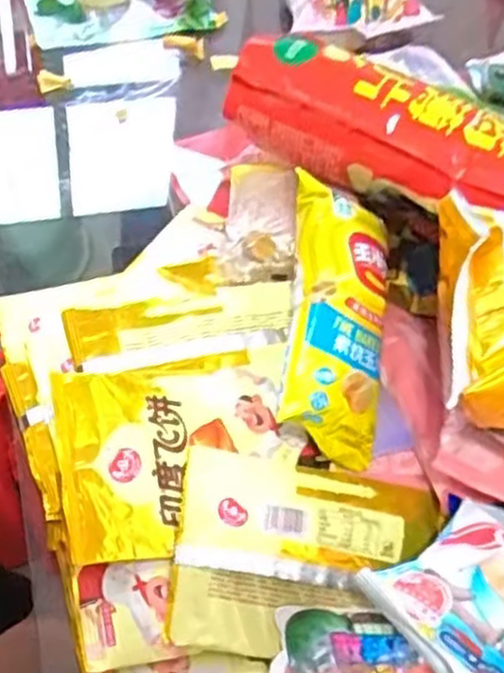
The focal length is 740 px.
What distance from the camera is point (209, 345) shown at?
0.436 metres

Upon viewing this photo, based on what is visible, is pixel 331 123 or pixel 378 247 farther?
pixel 331 123

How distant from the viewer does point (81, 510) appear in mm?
358

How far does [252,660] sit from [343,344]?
0.167 m

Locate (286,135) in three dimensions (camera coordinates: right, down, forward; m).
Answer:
(0.016, -0.119, 0.500)

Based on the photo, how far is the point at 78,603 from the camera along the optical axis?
13.60 inches

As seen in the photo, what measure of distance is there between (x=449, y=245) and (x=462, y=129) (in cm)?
9.0

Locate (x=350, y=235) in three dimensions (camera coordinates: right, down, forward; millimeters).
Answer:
(49, -50, 427)

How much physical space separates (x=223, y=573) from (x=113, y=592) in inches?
2.22

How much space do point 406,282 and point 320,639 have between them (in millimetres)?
235

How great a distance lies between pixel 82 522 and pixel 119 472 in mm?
33

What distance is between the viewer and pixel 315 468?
0.409 meters

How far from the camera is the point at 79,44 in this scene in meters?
0.668

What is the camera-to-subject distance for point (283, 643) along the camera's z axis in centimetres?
36.1

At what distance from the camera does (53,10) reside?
2.212 feet

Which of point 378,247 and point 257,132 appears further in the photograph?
point 257,132

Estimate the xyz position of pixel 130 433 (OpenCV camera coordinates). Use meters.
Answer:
(-0.065, 0.052, 0.384)

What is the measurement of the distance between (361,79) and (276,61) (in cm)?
5.2

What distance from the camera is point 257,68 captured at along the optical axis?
1.617 ft

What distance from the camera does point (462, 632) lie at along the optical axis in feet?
1.011
